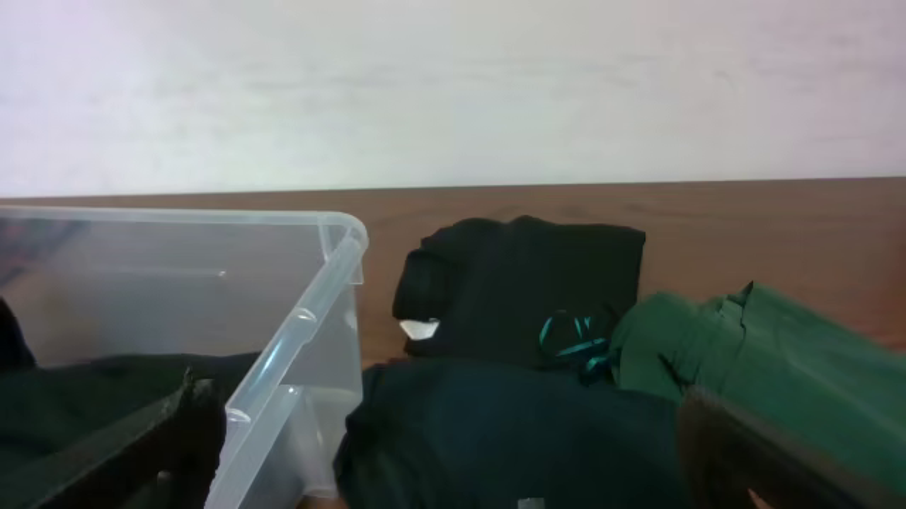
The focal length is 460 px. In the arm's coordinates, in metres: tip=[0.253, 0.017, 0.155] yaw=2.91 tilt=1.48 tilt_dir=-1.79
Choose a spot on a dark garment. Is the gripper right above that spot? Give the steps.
Dark garment: at (476, 433)
Where the gripper would land: below the image
Error right in the image ≈ 0.002 m
Error up in the image ≈ 0.098 m
Image right, in the arm's axes = (cos(yaw), sin(yaw)) = (cos(2.91), sin(2.91)) = (-0.973, 0.230)
Image up, in the arm's axes = (-sin(yaw), cos(yaw)) = (-0.230, -0.973)
Move = error right · image right + error up · image up = 0.002 · (-0.973, 0.230) + 0.098 · (-0.230, -0.973) = (-0.024, -0.095) m
Goal = tip + move = (0.253, 0.017) + (-0.024, -0.095) = (0.229, -0.078) m
Distance to move = √((-0.024)² + (-0.095)²) = 0.098 m
Lined up (within 0.02 m)? 0.098 ≥ 0.02, so no
